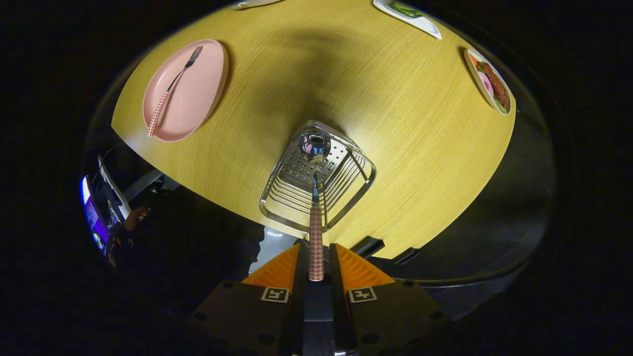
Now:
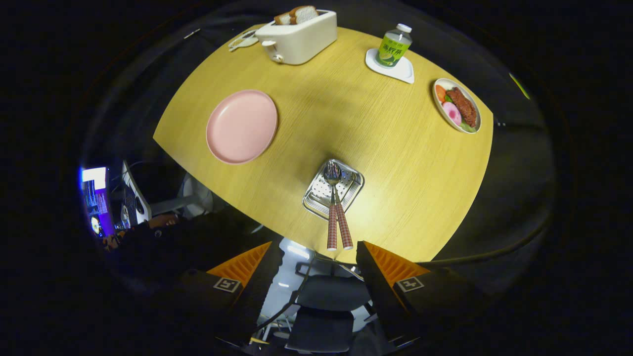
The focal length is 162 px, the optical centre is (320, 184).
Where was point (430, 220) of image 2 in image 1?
[438, 204]
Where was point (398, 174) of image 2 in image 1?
[414, 146]
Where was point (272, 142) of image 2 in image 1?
[220, 97]
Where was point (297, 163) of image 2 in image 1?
[258, 126]
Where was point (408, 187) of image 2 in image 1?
[423, 164]
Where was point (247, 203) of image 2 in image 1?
[203, 186]
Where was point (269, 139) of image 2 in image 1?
[213, 94]
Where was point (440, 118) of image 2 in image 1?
[473, 85]
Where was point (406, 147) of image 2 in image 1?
[431, 109]
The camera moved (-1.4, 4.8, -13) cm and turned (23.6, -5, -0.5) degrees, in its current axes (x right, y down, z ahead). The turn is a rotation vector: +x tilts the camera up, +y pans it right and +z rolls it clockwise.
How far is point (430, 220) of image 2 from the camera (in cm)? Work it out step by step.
Match in image 1: (438, 204)
Lens distortion: too large to triangulate
Depth ≈ 34.4 cm
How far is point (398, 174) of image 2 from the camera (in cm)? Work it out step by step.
Match in image 1: (414, 146)
Lens distortion: too large to triangulate
Depth ≈ 33.6 cm
